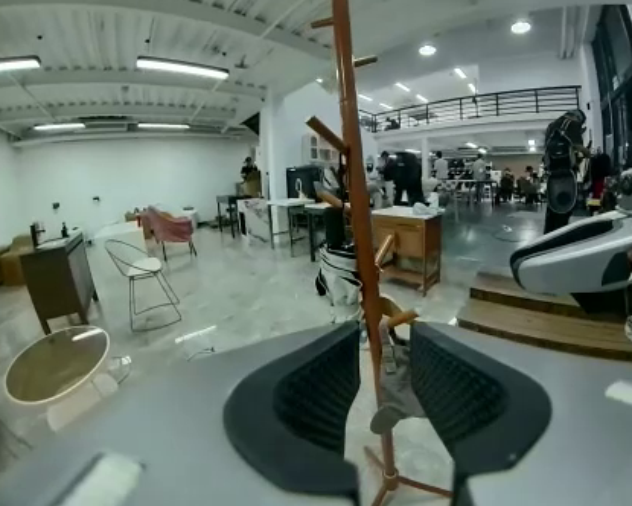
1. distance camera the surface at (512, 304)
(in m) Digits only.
1.32
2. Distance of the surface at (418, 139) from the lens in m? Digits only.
6.14
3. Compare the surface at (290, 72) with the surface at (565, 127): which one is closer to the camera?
surface at (565, 127)
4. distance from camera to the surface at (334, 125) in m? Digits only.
5.23
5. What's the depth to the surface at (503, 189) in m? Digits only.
4.70
